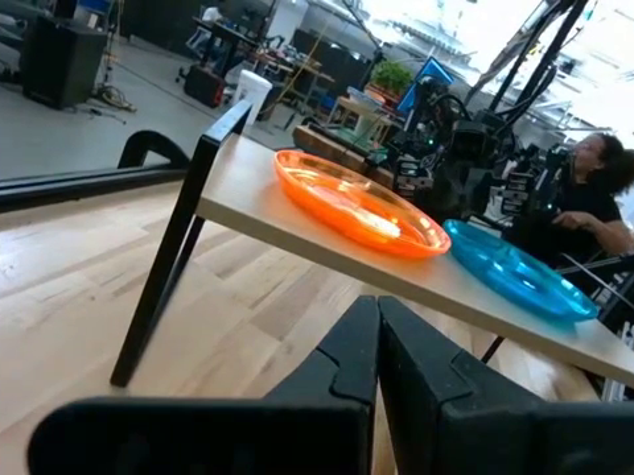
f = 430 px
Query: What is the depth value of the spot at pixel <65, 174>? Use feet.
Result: 1.6 feet
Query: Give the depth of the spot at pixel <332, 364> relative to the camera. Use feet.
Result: 0.2 feet
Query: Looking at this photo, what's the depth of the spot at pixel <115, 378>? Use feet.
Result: 1.0 feet
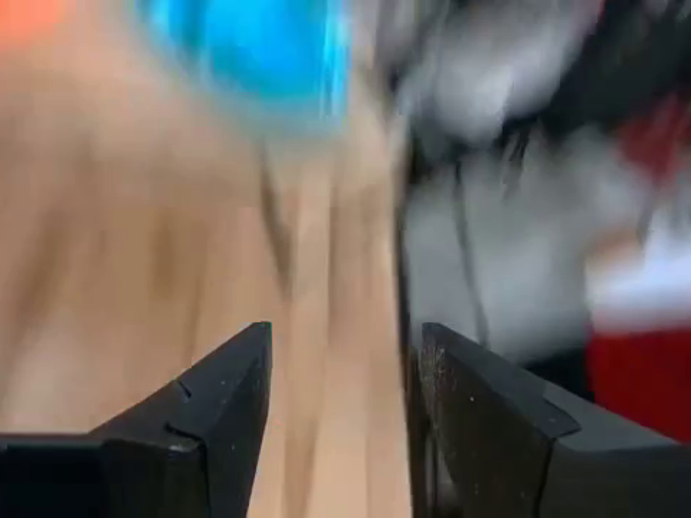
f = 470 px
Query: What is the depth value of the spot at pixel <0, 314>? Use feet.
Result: 0.8 feet
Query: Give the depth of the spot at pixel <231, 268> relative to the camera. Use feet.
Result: 1.2 feet
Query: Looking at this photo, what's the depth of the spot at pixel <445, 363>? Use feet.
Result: 0.3 feet
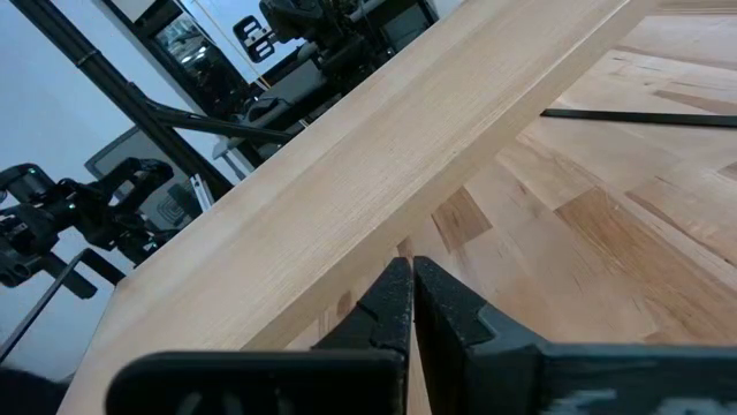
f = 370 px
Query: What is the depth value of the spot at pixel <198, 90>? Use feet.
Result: 11.1 feet
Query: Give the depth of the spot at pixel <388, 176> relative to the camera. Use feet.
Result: 0.5 feet
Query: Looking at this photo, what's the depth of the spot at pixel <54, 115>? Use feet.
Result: 7.9 feet
